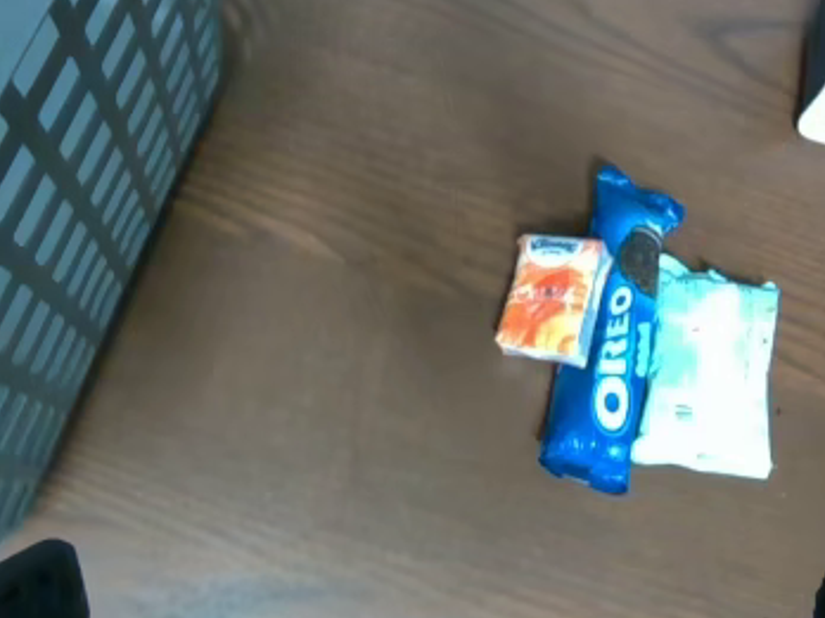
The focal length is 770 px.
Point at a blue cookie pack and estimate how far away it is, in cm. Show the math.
Position in the image: (600, 391)
Endpoints: (582, 479), (641, 187)
Apparent size = √((641 − 582)² + (479 − 187)²) = 298 px
Physical size ≈ 18.5 cm
Depth = focal length × physical size ÷ apparent size = 770 × 18.5 ÷ 298 = 47.8 cm
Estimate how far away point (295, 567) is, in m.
0.427
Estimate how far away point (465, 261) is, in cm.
48.5
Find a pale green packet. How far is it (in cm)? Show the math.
Position in the image: (717, 313)
Endpoints: (700, 469), (728, 280)
Apparent size = √((728 − 700)² + (469 − 280)²) = 191 px
Physical size ≈ 11.3 cm
Depth = focal length × physical size ÷ apparent size = 770 × 11.3 ÷ 191 = 45.6 cm
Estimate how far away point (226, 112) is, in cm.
49.3
